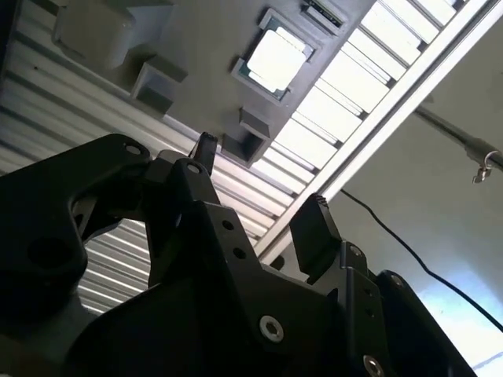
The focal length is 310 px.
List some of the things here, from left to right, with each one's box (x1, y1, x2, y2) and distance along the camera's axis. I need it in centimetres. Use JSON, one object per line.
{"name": "white square part", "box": [247, 27, 307, 93], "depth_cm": 27.3}
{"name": "gray metal pipe", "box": [414, 106, 503, 171], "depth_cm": 45.4}
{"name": "metal hook", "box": [472, 150, 501, 184], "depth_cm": 45.8}

